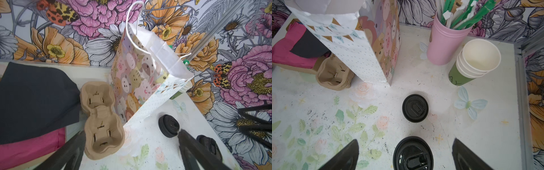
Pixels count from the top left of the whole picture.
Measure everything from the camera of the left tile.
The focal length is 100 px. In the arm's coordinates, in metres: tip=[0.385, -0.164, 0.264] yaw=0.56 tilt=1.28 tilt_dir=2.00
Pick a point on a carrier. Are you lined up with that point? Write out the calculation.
Carrier: at (101, 122)
Where the gripper would land if lowered straight down: (93, 168)
Error right in the image: about -0.010 m (measured in the arm's xy plane; from this camera angle, the point appears right of the landing spot)
Error up in the image: about 0.096 m
Image right, in the arm's axes = (cos(yaw), sin(yaw)) = (cos(0.56), sin(0.56)) = (0.847, 0.531)
Image up, in the arm's axes = (-sin(yaw), cos(yaw)) = (-0.531, 0.847)
Move = error right * image right + error up * image up = -0.010 * (0.847, 0.531) + 0.096 * (-0.531, 0.847) = (-0.059, 0.076) m
Goal = tip + move = (0.385, -0.164) + (-0.059, 0.076) = (0.326, -0.088) m
Length of the move = sqrt((-0.059)^2 + 0.076^2) = 0.096 m
Lined up (within 0.02 m)? 0.096 >= 0.02, so no
